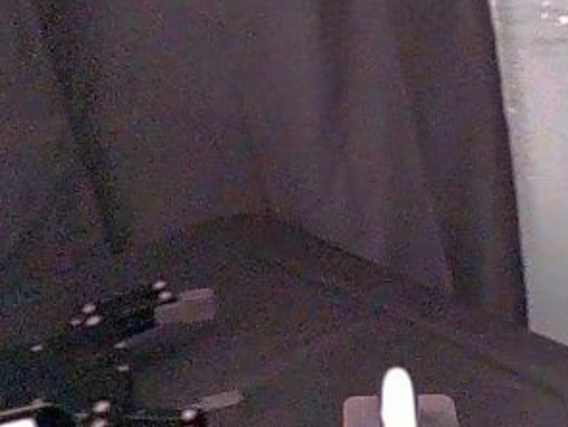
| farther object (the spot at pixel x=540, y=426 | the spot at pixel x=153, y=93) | the spot at pixel x=153, y=93 |
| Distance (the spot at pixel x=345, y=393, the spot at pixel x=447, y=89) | 46.0 cm |
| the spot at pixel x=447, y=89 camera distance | 88.6 cm |
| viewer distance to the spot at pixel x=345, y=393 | 55.1 cm |
